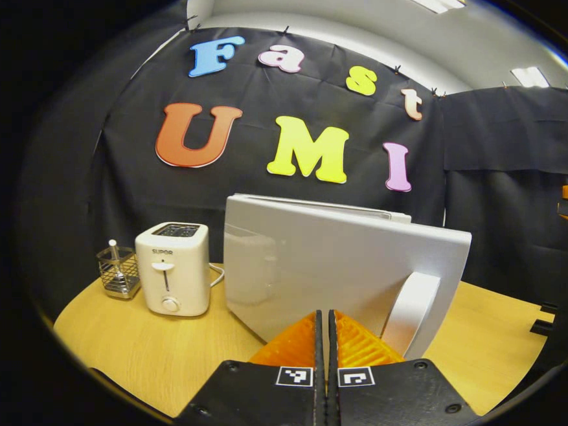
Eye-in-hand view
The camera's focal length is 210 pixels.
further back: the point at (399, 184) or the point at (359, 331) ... the point at (399, 184)
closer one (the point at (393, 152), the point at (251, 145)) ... the point at (251, 145)
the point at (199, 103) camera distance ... 66.2 cm
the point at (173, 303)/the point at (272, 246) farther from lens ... the point at (173, 303)
